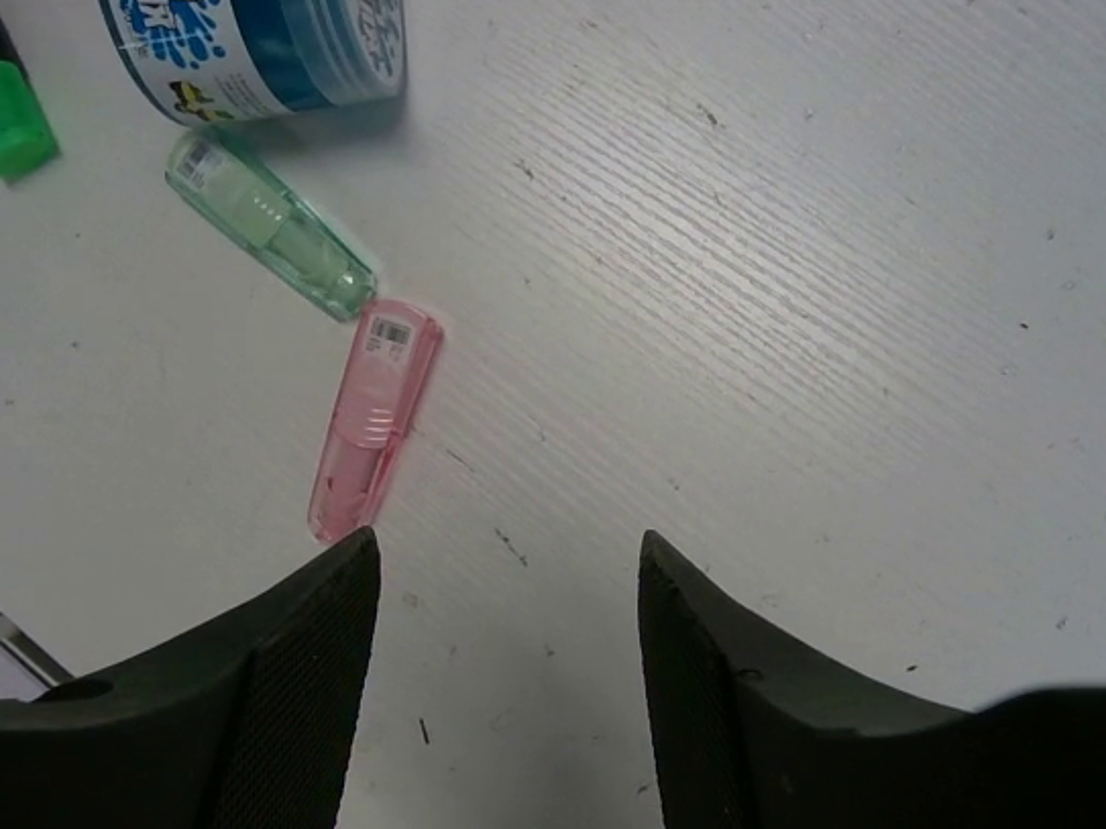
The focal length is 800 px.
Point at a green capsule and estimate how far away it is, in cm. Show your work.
Location: (271, 223)
Endpoints: (178, 139), (364, 306)
Size in pixels = √((364 − 178)² + (306 − 139)²) = 250 px
Actual size ≈ 8.6 cm
Distance = focal length × actual size ÷ size in pixels = 800 × 8.6 ÷ 250 = 27.5 cm
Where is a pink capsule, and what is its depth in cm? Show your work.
Location: (375, 422)
Endpoints: (333, 412), (408, 437)
Size in pixels = √((408 − 333)² + (437 − 412)²) = 79 px
Actual size ≈ 2.6 cm
Distance = focal length × actual size ÷ size in pixels = 800 × 2.6 ÷ 79 = 26.3 cm
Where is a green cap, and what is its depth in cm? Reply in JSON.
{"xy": [1, 121], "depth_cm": 27.7}
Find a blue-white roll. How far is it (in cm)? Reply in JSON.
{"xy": [255, 41], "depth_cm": 22.4}
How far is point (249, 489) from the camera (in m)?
0.283
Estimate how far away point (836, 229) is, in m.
0.250
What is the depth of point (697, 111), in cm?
25.5
